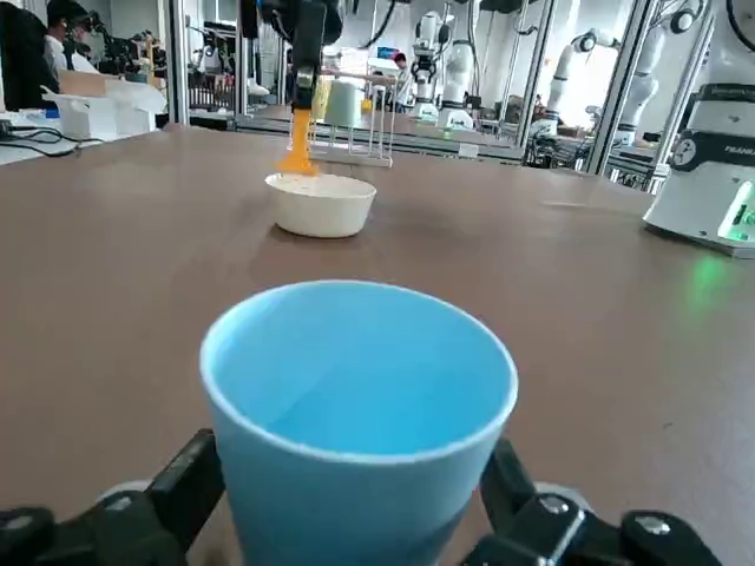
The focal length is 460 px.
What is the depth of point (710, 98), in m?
0.619
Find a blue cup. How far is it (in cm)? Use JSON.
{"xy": [362, 397], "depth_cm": 15.5}
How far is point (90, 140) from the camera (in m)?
0.902
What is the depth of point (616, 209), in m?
0.839
